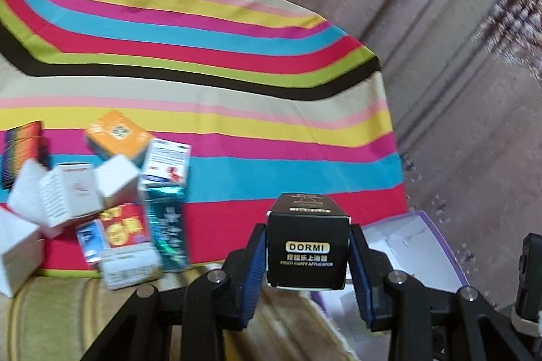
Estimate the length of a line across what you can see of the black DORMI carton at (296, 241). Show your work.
Actual span ~ 3.7 cm
Edges: (266, 240), (348, 243)
Apparent span = sqrt((348 - 266)**2 + (243 - 240)**2) = 82 px
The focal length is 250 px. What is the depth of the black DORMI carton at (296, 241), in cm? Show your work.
Depth = focal length * actual span / apparent span = 250 * 3.7 / 82 = 11.3 cm
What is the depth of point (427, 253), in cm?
43.8
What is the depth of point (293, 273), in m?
0.108
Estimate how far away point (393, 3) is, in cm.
58.2
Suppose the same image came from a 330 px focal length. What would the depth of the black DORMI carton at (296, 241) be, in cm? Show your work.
Depth = focal length * actual span / apparent span = 330 * 3.7 / 82 = 14.9 cm
